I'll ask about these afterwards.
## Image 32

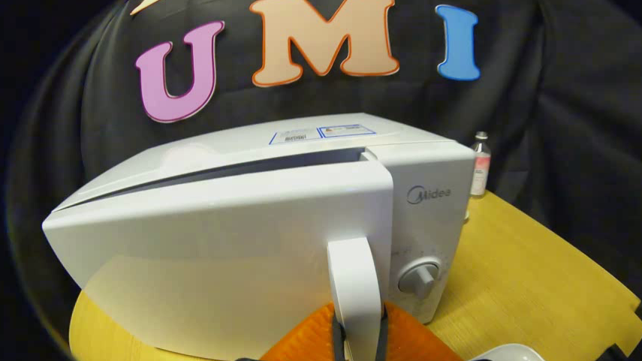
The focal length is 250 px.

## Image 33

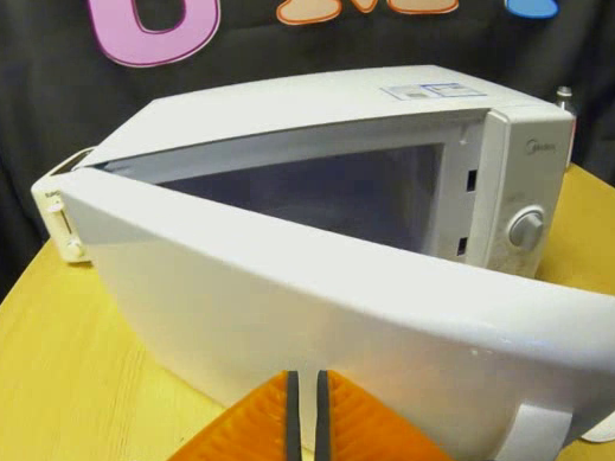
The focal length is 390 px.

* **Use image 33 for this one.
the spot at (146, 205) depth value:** 178 millimeters
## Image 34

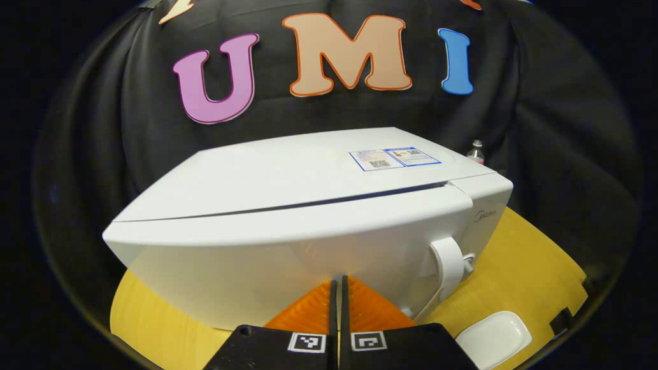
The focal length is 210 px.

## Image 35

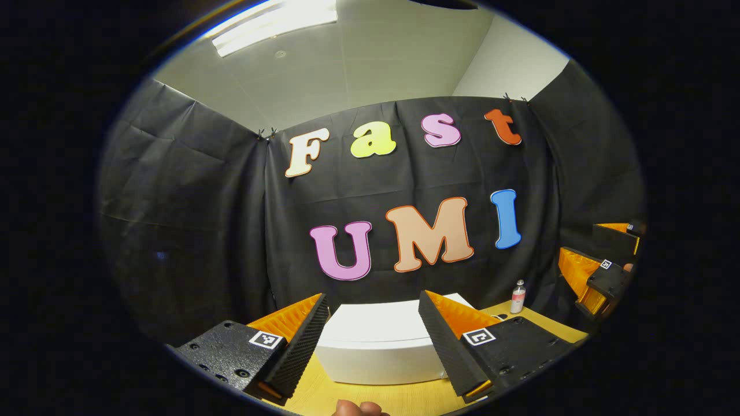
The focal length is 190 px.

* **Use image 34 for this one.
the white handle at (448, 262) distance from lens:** 118 millimeters
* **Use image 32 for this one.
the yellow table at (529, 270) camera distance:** 260 millimeters
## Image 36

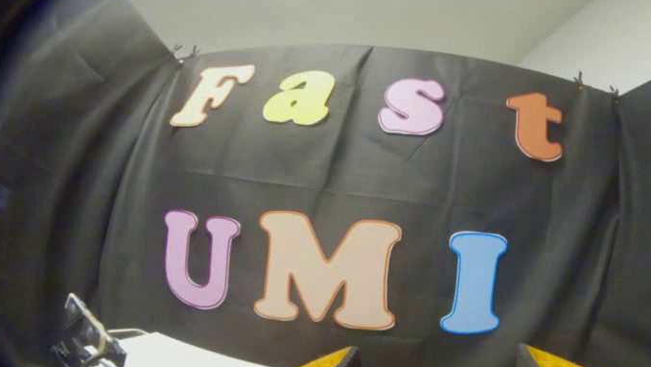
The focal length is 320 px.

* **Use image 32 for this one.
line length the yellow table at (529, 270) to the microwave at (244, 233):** 433 millimeters
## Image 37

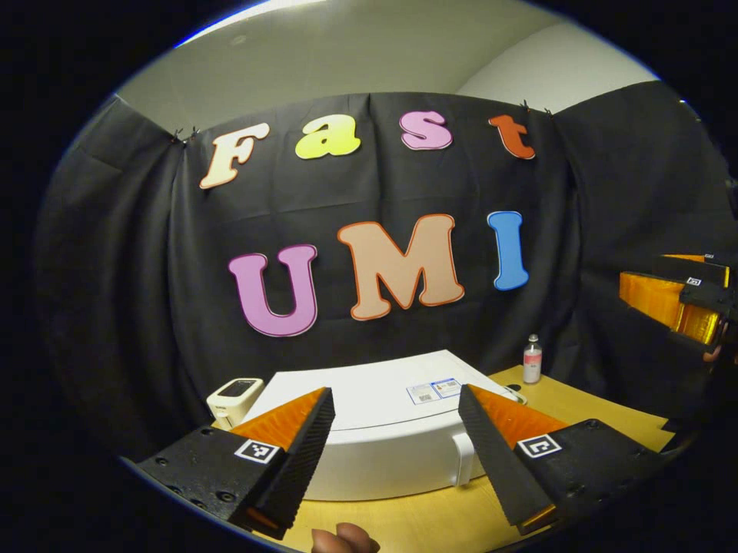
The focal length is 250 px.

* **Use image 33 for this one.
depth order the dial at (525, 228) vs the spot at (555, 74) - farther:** The spot at (555, 74)
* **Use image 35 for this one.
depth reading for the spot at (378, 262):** 767 millimeters
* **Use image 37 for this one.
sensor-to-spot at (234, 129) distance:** 747 millimeters
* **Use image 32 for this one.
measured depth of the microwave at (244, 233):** 109 millimeters
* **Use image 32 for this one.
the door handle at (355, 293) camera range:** 94 millimeters
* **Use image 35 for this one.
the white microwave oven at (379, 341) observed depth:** 299 millimeters
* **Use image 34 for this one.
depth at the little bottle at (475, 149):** 490 millimeters
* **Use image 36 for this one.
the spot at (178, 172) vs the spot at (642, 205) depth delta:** 520 millimeters
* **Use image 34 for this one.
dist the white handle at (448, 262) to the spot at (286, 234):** 113 millimeters
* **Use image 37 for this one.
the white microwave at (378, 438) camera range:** 225 millimeters
